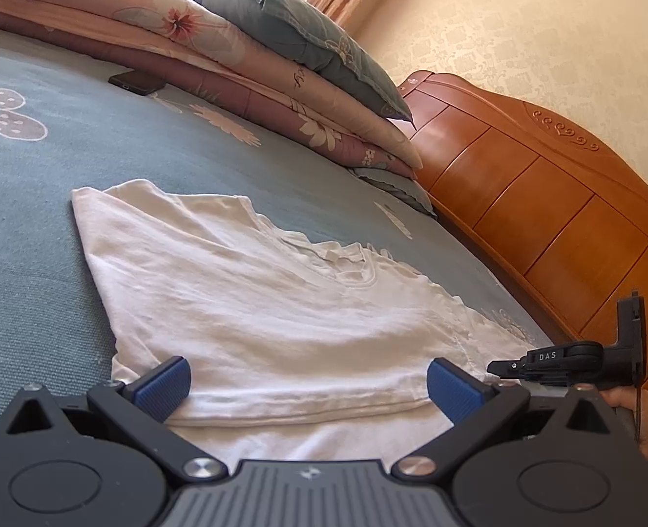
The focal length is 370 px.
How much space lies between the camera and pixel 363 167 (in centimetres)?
110.1

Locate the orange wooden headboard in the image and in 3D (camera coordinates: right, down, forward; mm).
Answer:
(533, 189), at (726, -258, 1097)

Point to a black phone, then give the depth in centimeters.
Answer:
[135, 80], 52.6 centimeters

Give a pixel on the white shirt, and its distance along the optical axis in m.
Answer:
(263, 297), 0.243 m

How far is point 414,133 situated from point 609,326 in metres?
1.121

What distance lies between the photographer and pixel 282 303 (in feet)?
0.828

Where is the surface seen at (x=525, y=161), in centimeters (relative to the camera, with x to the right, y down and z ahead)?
(74.0, -37.7, 115.5)

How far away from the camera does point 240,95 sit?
77.9cm

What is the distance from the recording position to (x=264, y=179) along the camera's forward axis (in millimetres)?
480

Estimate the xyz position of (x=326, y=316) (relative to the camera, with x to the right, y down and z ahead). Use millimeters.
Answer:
(2, 40, 278)

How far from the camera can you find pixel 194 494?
0.050 meters

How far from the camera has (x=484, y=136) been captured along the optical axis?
1.302 m

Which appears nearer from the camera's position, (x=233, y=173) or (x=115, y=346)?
(x=115, y=346)

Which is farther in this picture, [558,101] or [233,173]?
[558,101]

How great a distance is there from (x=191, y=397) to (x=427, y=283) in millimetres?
423

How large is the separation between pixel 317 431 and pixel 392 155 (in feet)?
3.596

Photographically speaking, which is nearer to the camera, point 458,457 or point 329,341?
point 458,457

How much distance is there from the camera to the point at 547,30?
1.230 meters

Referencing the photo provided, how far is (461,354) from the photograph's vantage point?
1.223ft

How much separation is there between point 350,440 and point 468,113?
1.552m
